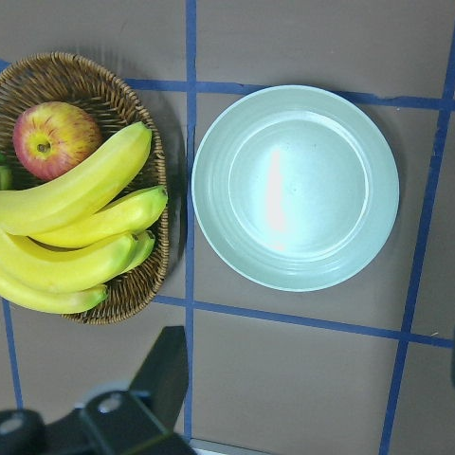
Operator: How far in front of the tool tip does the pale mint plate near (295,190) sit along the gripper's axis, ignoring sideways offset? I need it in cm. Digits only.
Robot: 28.2
